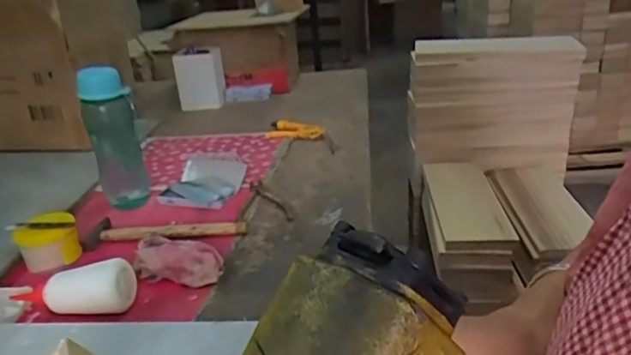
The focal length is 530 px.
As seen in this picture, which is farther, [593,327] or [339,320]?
[593,327]

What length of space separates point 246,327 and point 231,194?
1.215 feet

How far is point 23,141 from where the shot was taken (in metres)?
1.183

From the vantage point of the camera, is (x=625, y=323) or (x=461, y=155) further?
(x=461, y=155)

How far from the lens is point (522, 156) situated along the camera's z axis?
3.194ft

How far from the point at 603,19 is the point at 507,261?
186.0 cm

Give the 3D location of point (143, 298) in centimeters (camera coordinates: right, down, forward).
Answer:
(-22.2, 15.6, 68.7)

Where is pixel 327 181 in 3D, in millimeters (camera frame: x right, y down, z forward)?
(20, 7, 943)

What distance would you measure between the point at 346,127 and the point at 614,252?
3.476 ft

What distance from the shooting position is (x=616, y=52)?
7.188ft

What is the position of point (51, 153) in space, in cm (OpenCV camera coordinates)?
(-59.0, -5.5, 119.2)

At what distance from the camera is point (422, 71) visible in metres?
0.936

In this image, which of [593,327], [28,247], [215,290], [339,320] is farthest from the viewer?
[28,247]

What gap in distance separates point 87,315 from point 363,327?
1.864ft

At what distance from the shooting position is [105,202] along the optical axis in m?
0.979

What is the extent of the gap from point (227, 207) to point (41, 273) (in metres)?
0.292

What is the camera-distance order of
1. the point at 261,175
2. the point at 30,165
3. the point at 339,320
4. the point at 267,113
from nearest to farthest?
1. the point at 339,320
2. the point at 261,175
3. the point at 30,165
4. the point at 267,113

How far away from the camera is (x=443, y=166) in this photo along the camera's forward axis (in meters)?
0.979

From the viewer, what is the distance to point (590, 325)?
8.22 inches

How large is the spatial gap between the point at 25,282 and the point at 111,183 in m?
0.296

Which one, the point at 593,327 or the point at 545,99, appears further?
the point at 545,99

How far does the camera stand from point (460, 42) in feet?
3.123

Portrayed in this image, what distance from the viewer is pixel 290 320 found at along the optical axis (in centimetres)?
18.9
